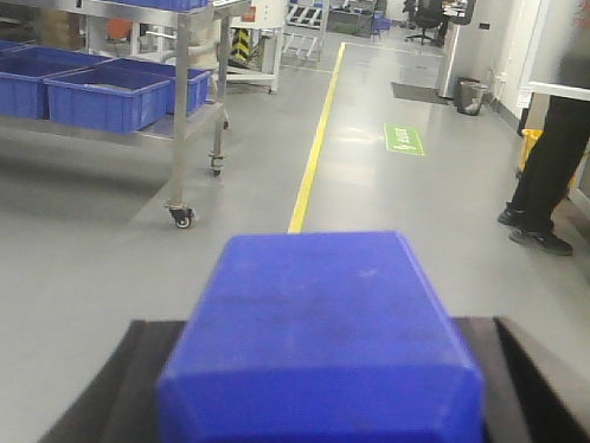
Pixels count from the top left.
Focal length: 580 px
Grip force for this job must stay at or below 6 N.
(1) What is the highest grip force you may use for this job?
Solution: 6 N
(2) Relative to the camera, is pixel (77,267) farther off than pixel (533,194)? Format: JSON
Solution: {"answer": false}
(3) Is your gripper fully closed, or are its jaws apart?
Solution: Jaws apart, with a blue block between them.
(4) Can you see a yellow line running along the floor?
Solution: Yes, there is one.
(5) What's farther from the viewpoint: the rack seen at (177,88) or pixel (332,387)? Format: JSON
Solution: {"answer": "rack seen at (177,88)"}
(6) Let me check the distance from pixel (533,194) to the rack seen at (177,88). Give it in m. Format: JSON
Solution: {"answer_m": 1.60}
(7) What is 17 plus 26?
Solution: 43
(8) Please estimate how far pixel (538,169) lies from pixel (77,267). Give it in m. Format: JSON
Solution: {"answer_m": 1.92}
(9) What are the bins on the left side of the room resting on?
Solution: A metal shelf unit on casters.
